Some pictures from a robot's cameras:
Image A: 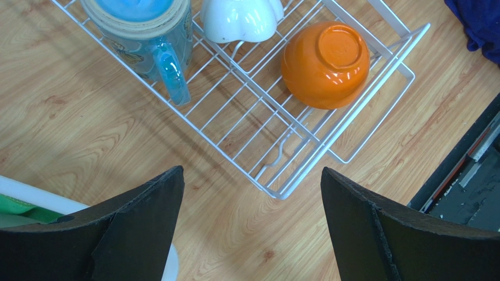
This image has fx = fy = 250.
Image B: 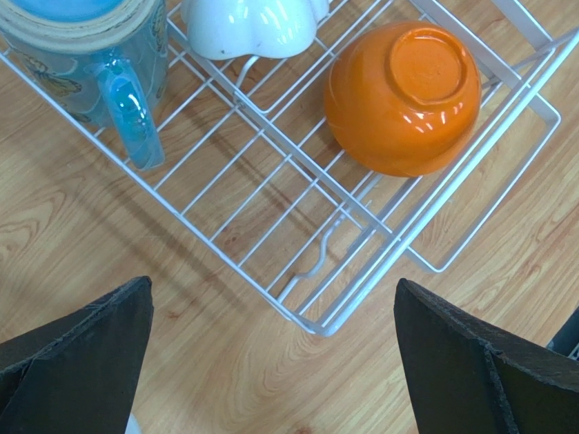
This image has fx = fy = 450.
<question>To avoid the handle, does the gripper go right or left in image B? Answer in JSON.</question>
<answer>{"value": "right"}</answer>
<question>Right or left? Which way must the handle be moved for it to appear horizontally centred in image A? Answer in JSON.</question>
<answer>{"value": "right"}</answer>
